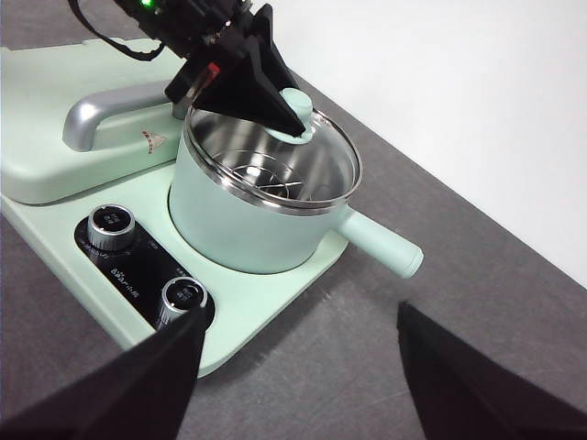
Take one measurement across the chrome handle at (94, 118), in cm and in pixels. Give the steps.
Real span ≈ 9.0 cm
Opposite edges: (62, 139), (152, 82)
Span in the image = √((152 - 62)² + (139 - 82)²) = 107 px
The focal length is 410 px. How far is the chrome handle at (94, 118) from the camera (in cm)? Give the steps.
Distance = focal length · real span / span in the image = 410 · 9.0 / 107 = 34.5 cm
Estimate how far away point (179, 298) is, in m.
0.298
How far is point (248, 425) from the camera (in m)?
0.329
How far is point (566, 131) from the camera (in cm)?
60.3
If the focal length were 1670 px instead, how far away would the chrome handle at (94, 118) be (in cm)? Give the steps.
Distance = focal length · real span / span in the image = 1670 · 9.0 / 107 = 140.5 cm
